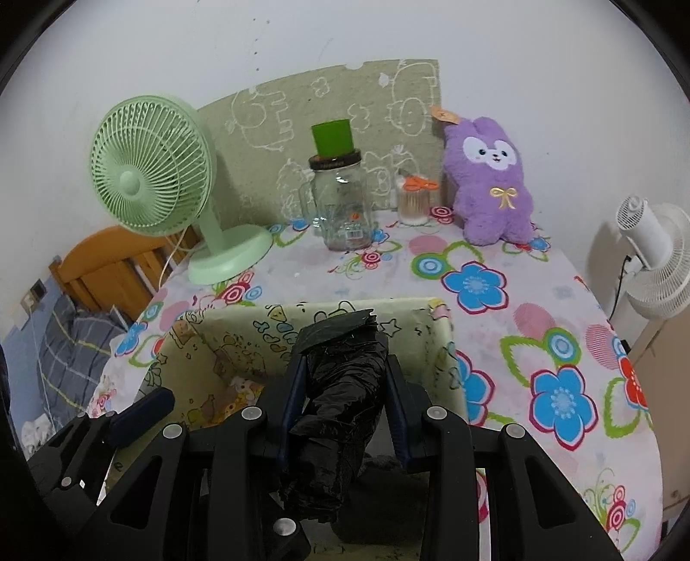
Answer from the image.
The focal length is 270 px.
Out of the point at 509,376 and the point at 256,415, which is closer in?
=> the point at 256,415
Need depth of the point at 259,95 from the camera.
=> 35.3 centimetres
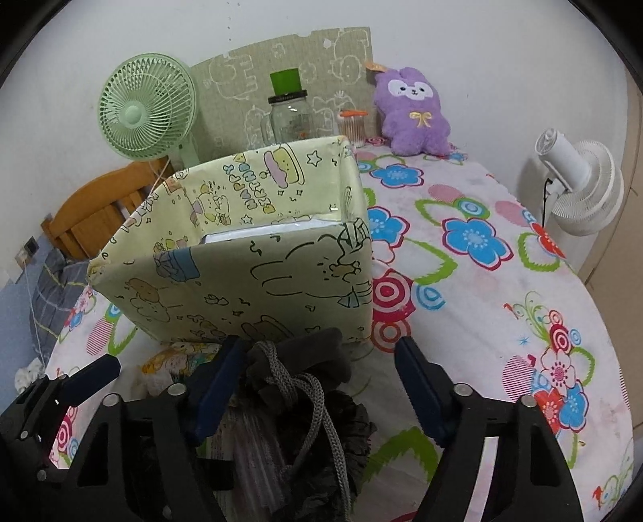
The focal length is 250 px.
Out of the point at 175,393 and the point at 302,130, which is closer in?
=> the point at 175,393
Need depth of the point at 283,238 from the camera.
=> 10.1 centimetres
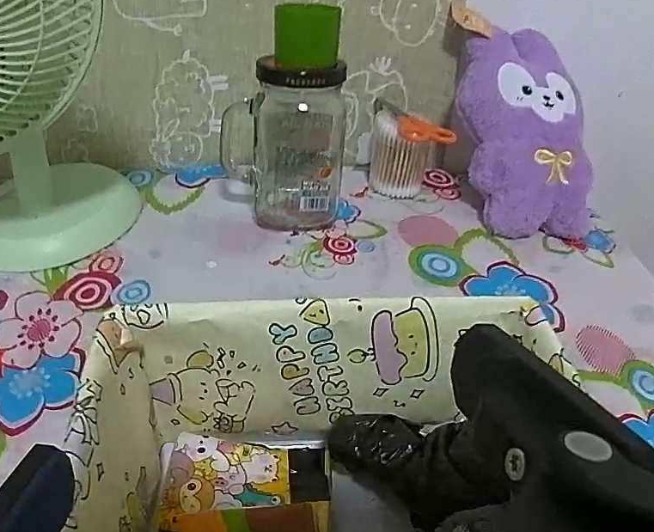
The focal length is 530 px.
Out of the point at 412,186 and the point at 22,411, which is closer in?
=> the point at 22,411
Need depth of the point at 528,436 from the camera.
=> 7.4 centimetres
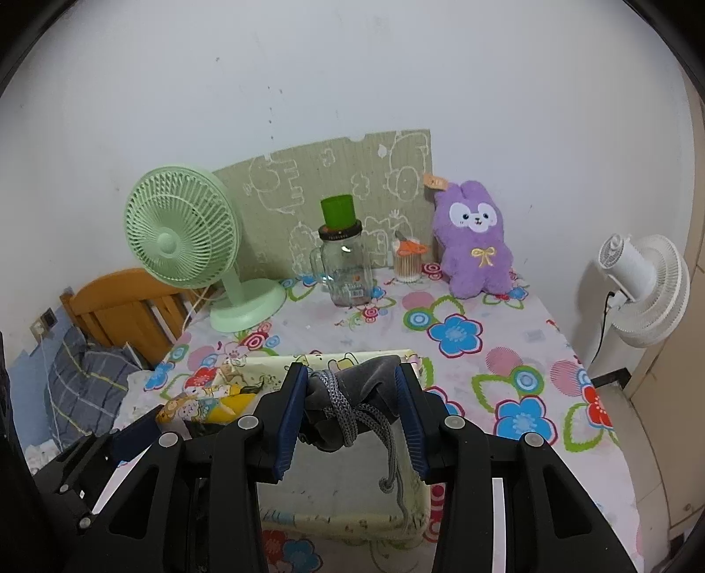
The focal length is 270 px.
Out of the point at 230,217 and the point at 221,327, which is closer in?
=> the point at 230,217
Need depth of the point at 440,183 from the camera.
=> 46.5 centimetres
